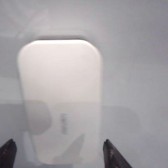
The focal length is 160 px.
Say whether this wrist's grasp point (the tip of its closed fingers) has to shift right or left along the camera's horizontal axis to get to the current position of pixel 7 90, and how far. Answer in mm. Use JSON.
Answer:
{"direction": "left", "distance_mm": 59}

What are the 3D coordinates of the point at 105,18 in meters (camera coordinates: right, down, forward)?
(0.017, -0.054, 0.133)

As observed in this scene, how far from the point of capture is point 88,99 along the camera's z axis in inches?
5.22

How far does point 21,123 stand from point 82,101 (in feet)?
0.252

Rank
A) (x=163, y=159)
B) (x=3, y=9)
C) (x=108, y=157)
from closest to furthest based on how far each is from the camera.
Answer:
1. (x=108, y=157)
2. (x=3, y=9)
3. (x=163, y=159)

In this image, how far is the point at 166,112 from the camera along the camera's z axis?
17.9 centimetres

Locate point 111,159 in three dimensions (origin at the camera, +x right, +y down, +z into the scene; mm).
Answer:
(14, 39, 83)

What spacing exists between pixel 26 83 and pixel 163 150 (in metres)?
0.185

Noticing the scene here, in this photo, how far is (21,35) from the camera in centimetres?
13.1

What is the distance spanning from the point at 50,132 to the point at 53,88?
0.146 ft

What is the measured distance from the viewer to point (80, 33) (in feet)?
0.445

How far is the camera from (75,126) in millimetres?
142

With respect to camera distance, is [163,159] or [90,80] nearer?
[90,80]

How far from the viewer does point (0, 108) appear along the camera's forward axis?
156 mm

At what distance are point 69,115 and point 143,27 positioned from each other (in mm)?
98

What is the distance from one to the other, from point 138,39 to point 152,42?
0.046 feet

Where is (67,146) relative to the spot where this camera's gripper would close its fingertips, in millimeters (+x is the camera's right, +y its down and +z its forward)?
(-1, 23, 57)

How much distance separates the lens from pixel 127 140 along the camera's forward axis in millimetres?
191

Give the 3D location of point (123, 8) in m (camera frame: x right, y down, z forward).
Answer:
(0.031, -0.061, 0.131)

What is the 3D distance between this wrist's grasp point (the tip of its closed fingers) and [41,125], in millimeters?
50

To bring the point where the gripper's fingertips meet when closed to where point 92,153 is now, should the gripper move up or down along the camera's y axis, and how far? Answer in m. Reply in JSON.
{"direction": "down", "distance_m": 0.033}

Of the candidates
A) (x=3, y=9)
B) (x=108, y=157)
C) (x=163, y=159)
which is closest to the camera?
(x=108, y=157)

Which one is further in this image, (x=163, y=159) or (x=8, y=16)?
(x=163, y=159)

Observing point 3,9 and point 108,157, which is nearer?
point 108,157

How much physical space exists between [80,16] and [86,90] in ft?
0.199

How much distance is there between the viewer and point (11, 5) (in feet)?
0.397

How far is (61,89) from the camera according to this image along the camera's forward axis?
0.414 ft
